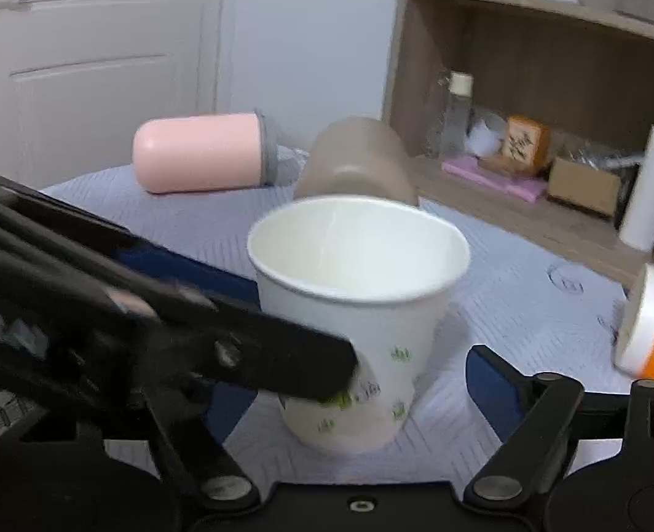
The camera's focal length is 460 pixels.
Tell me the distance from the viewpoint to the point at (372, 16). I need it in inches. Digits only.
39.5
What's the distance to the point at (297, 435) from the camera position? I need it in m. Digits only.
0.166
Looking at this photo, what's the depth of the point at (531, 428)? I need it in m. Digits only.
0.070
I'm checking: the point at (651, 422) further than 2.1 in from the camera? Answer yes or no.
yes
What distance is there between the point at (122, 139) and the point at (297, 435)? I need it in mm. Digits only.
1291
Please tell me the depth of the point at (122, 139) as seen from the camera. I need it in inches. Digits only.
48.1
